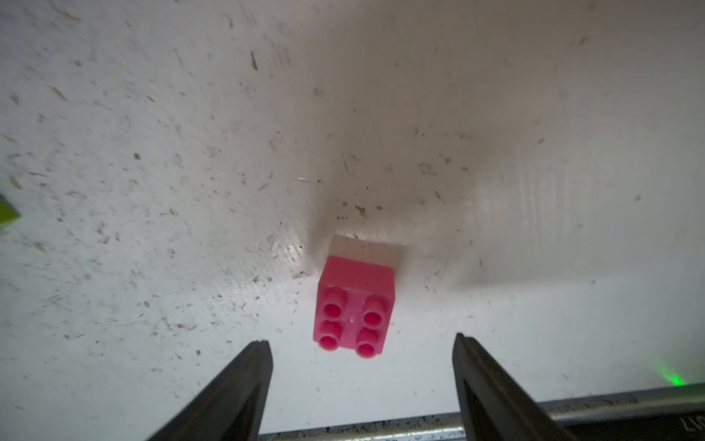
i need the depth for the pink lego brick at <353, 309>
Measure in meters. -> 0.104
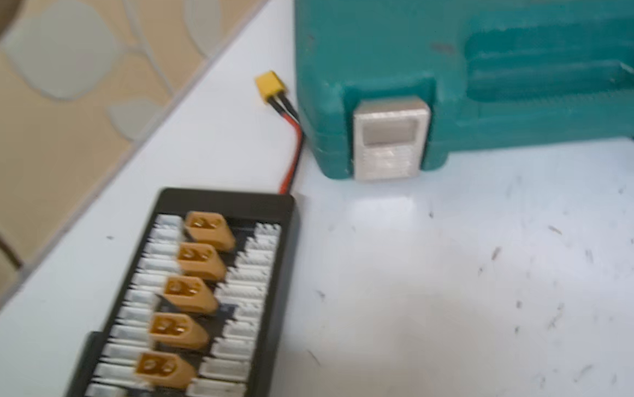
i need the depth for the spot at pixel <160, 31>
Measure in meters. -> 0.297
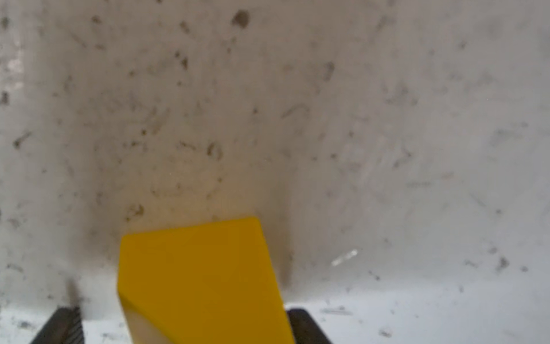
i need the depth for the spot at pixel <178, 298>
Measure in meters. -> 0.074
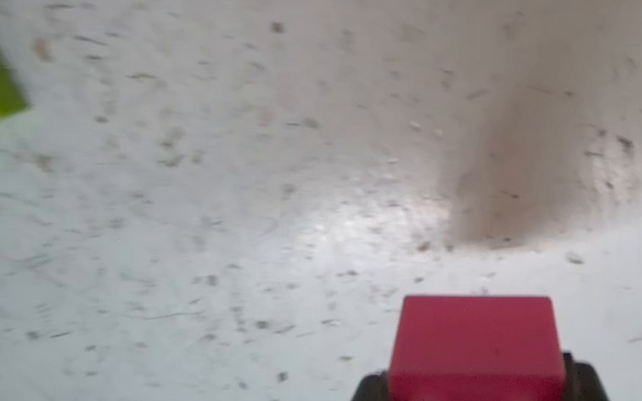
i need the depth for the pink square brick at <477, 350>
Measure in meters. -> 0.082
